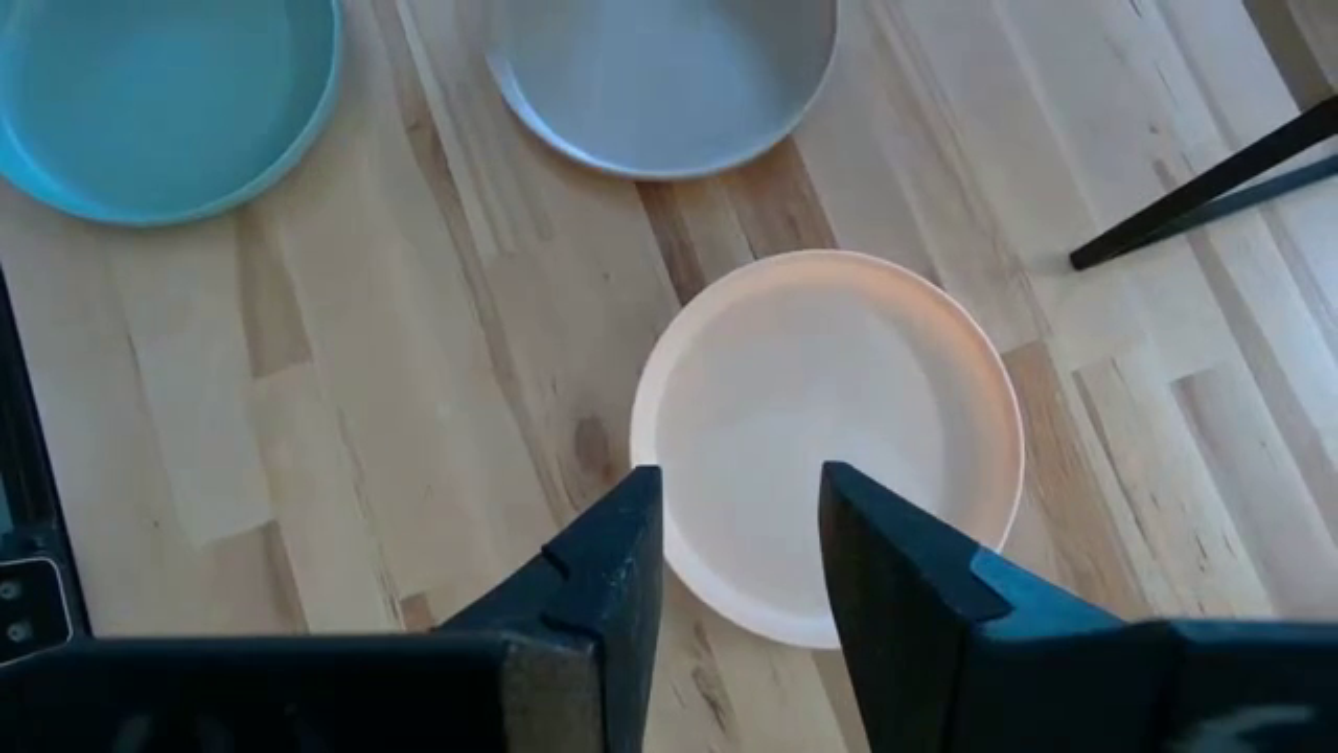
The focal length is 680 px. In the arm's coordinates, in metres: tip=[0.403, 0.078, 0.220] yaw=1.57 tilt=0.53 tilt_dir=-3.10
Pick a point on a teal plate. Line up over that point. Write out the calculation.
Teal plate: at (170, 93)
Spot straight below the gripper: (713, 495)
Error right in the image ≈ -0.285 m
Error up in the image ≈ 0.207 m
Image right, in the arm's axes = (cos(yaw), sin(yaw)) = (cos(1.57), sin(1.57)) = (0.001, 1.000)
Image up, in the arm's axes = (-sin(yaw), cos(yaw)) = (-1.000, 0.001)
Move = error right × image right + error up × image up = -0.285 × (0.001, 1.000) + 0.207 × (-1.000, 0.001) = (-0.207, -0.285) m
New position = tip + move = (0.403, 0.078) + (-0.207, -0.285) = (0.196, -0.207) m
Length of the move = √((-0.207)² + (-0.285)²) = 0.352 m
Lined up already (within 0.02 m)? 0.352 ≥ 0.02, so no
